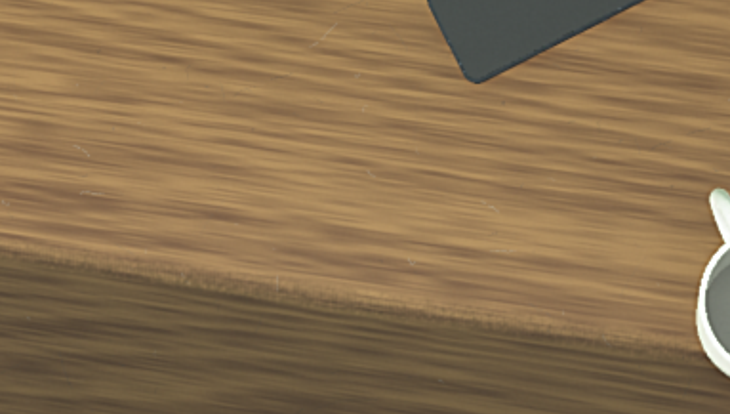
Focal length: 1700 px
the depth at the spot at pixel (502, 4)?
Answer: 1135 mm
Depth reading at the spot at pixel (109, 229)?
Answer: 1169 mm
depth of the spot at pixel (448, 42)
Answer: 1139 mm
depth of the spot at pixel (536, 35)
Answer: 1128 mm
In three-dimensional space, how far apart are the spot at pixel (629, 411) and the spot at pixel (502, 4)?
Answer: 283 mm
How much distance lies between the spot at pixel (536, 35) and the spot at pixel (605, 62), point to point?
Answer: 49 mm
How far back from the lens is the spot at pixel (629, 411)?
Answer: 1089 mm
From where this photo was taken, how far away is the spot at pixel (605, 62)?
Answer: 1125 mm
